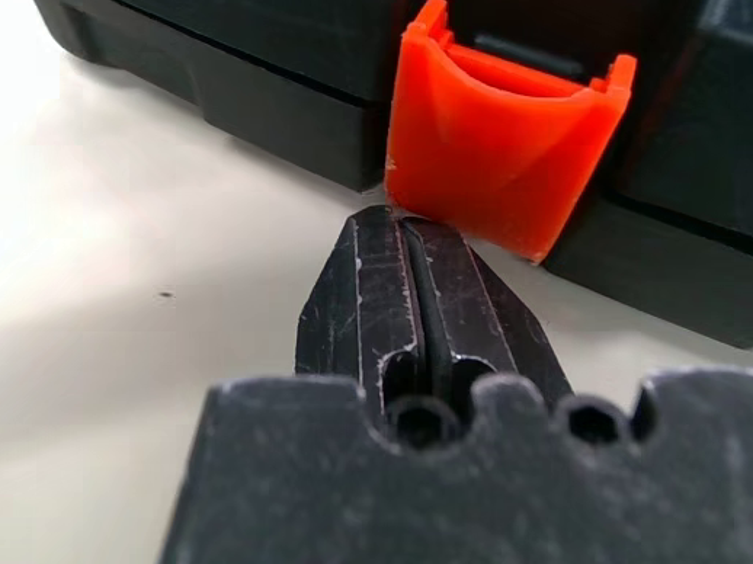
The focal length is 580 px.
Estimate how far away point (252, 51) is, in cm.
9.0
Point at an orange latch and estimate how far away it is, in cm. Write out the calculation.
Pixel: (508, 147)
Endpoints: (393, 102), (597, 163)
Span in pixels = sqrt((597 - 393)**2 + (163 - 102)**2) = 213 px
Actual span ~ 2.6 cm
Distance from the camera = focal length * actual span / span in pixels = 580 * 2.6 / 213 = 7.1 cm
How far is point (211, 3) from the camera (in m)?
0.09
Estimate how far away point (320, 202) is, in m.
0.11
